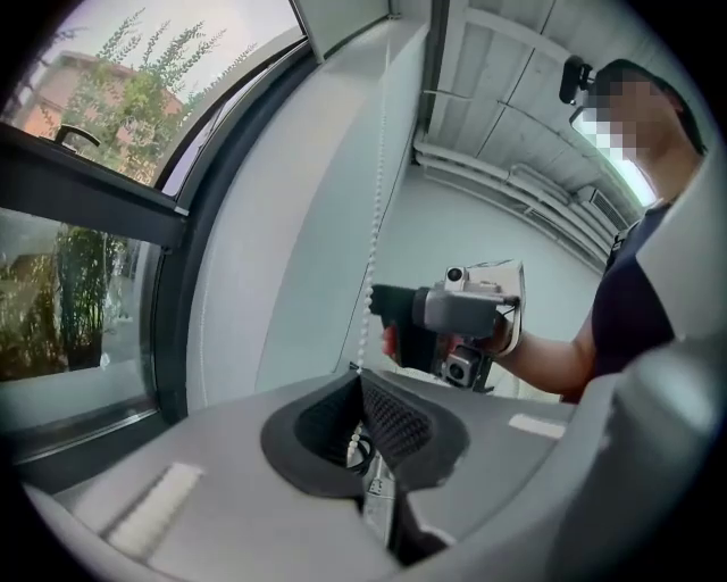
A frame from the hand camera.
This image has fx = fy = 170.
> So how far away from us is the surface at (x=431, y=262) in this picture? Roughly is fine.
Close to 67 in.
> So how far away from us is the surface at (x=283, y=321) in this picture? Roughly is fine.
Close to 12 in.
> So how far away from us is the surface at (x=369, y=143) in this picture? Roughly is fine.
Close to 15 in.
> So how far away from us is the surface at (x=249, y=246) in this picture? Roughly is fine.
Close to 11 in.
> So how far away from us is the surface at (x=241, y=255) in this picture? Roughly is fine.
Close to 11 in.
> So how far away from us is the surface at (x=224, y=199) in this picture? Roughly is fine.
Close to 11 in.
